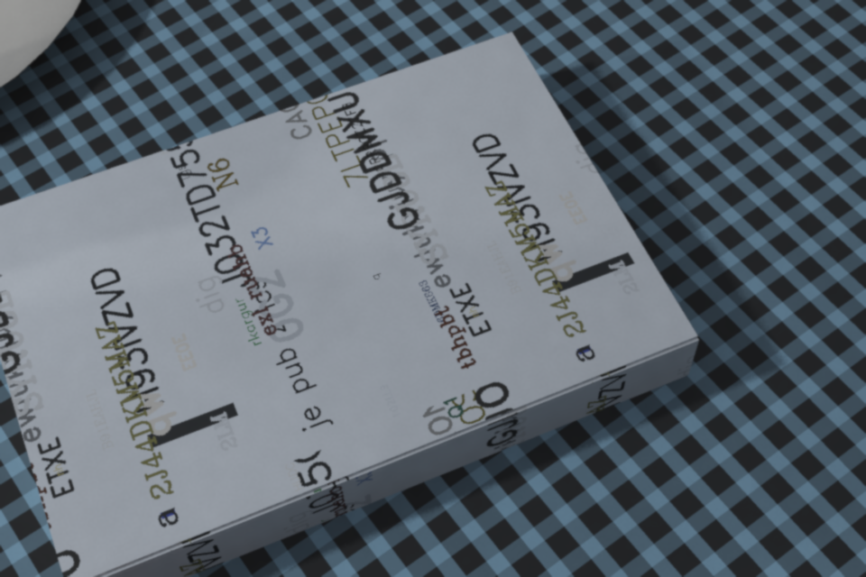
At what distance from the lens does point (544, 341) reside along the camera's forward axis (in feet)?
1.281

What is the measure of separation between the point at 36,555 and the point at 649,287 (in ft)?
0.641

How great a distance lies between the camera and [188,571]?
376mm

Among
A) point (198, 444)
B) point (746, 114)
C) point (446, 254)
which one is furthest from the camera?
point (746, 114)

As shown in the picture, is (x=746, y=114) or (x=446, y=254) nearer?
(x=446, y=254)

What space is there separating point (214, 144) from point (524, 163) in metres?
0.100

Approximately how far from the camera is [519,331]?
0.392m

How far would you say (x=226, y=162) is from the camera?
1.401 feet

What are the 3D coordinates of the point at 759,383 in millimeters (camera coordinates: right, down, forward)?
(100, 29, 407)

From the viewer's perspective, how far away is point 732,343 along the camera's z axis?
0.415m

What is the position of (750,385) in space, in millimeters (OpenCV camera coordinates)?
(97, 30, 407)

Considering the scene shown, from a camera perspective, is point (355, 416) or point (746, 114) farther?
point (746, 114)

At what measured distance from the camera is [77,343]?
393 mm

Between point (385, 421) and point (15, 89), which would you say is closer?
point (385, 421)

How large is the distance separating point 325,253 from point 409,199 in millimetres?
33

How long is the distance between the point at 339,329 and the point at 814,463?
0.145 meters

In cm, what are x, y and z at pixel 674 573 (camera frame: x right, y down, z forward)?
(6.8, 8.1, 37.7)

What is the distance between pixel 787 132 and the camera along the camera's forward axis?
45.7 cm

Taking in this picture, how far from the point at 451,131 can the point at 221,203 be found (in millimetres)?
77

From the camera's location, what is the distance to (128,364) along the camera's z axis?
38.9 centimetres

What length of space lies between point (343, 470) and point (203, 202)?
0.103 meters

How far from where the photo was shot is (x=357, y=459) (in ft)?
1.221

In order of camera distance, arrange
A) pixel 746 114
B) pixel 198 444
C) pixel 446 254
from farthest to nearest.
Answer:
pixel 746 114, pixel 446 254, pixel 198 444
